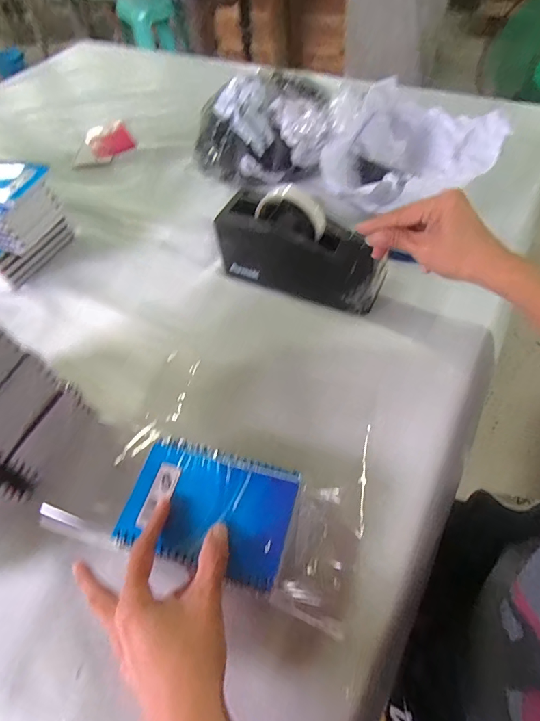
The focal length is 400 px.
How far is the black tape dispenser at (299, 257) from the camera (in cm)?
49.0
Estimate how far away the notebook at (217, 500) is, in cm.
32.1
